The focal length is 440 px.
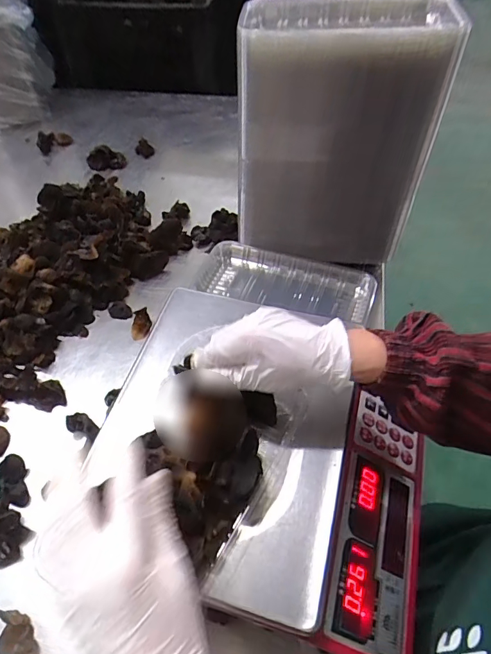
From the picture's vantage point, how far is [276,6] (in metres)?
0.583

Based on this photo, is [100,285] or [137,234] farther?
[137,234]

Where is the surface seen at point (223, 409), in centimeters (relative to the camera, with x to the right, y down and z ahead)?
(-2.1, 7.7, 40.5)

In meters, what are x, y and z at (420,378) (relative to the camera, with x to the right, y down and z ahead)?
(0.138, 0.042, 0.354)

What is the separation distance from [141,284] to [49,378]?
206 millimetres

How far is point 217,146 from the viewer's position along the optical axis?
104.5 cm

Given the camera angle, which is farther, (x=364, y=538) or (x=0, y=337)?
(x=0, y=337)

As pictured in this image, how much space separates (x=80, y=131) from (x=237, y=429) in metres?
1.000

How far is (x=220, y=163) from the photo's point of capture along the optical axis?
998mm

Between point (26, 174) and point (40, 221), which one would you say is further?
point (26, 174)

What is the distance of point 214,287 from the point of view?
0.648 meters

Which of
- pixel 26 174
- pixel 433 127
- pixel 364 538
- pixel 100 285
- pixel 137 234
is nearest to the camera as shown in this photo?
pixel 364 538

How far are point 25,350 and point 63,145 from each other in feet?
2.250

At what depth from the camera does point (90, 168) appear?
971 mm

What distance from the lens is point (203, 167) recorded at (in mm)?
1049

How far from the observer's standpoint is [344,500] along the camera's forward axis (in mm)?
388

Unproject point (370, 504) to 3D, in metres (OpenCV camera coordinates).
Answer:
(0.114, 0.164, 0.403)

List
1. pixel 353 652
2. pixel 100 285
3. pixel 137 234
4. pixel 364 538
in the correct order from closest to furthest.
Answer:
pixel 353 652 → pixel 364 538 → pixel 100 285 → pixel 137 234

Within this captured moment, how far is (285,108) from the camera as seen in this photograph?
0.663 metres

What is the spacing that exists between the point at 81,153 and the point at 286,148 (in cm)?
68.8

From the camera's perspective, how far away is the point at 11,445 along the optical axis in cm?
50.8

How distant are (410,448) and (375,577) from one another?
5.29 inches

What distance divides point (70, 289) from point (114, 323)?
84mm
